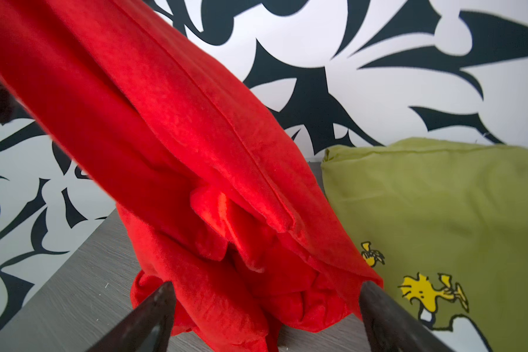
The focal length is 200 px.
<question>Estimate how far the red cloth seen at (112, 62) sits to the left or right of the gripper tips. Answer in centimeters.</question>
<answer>Roughly 7.9 cm to the left.</answer>
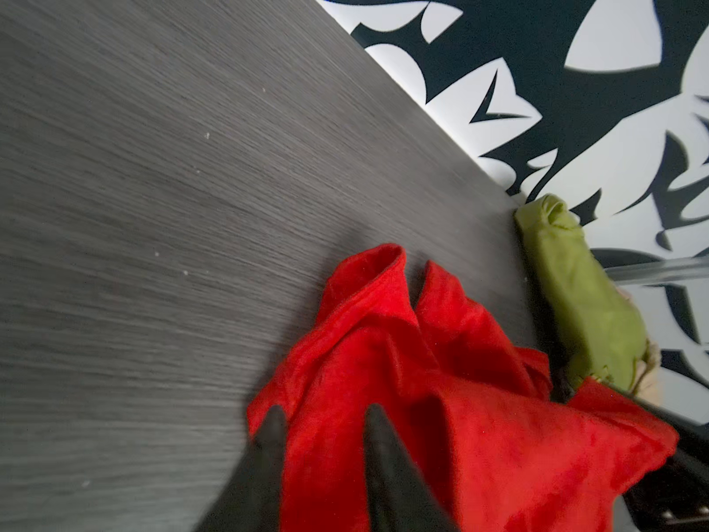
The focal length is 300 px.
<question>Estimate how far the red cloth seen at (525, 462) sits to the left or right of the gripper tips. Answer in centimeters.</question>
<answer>Roughly 10.4 cm to the right.</answer>
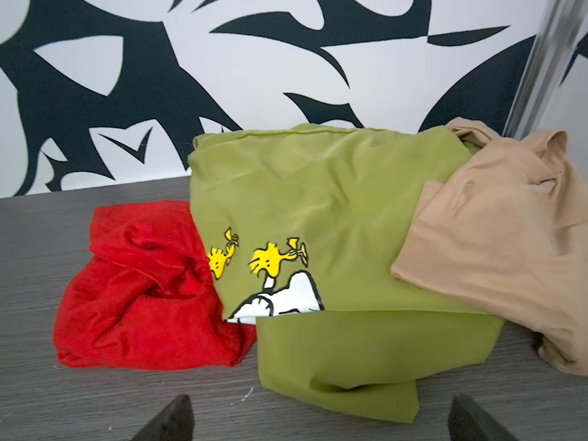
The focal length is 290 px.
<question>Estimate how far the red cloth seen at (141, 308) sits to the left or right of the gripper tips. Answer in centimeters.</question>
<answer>Roughly 14.6 cm to the left.</answer>
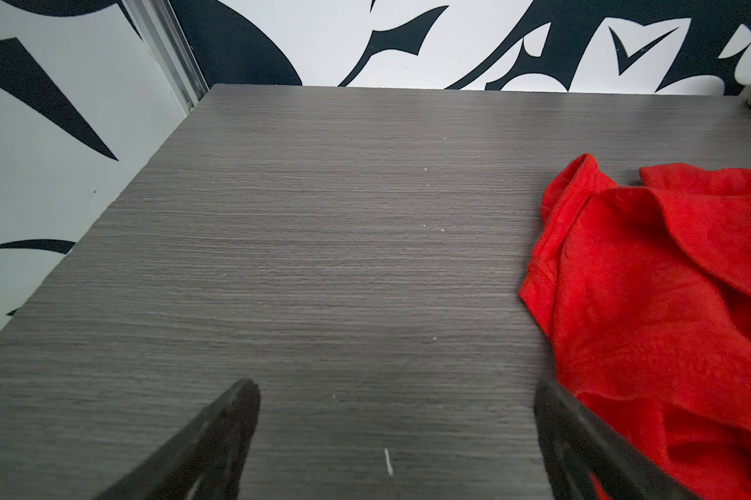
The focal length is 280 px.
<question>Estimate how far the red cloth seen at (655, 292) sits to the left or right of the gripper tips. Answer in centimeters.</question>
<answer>Roughly 14.0 cm to the right.</answer>
